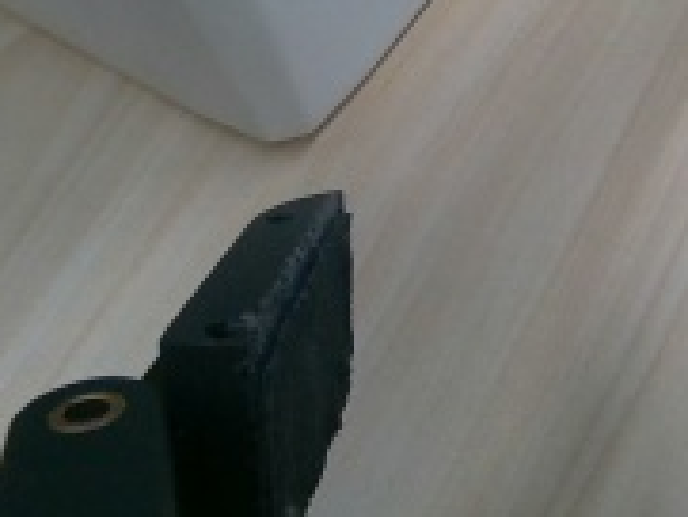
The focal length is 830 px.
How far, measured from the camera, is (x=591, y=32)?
0.199 m

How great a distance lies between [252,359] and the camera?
0.073 m

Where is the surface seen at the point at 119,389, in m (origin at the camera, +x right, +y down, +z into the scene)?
(-0.018, 0.011, 0.074)

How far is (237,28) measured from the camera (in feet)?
0.496

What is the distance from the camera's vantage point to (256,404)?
0.074 metres

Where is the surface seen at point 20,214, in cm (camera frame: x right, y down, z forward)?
(-7.4, -1.1, 20.9)

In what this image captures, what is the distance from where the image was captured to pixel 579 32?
0.654ft

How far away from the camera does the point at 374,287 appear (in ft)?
0.607

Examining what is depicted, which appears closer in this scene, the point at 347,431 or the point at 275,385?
the point at 275,385

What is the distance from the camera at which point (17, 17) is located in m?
0.220

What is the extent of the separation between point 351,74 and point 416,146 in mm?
23

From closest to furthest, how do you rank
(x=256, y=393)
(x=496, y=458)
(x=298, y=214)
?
(x=256, y=393) → (x=298, y=214) → (x=496, y=458)

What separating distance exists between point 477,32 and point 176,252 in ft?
0.296

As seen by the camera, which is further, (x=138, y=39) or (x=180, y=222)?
(x=180, y=222)

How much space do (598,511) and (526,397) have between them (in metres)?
0.026

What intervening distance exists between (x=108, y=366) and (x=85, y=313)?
14 millimetres

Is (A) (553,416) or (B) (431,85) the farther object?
(B) (431,85)

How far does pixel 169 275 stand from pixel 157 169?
28mm

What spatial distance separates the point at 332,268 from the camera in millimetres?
98

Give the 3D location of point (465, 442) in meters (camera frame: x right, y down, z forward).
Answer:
(0.025, 0.037, 0.169)

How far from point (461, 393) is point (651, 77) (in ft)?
0.294

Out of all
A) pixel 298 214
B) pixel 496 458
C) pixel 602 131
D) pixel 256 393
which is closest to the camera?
pixel 256 393

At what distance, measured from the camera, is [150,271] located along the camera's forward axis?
197mm
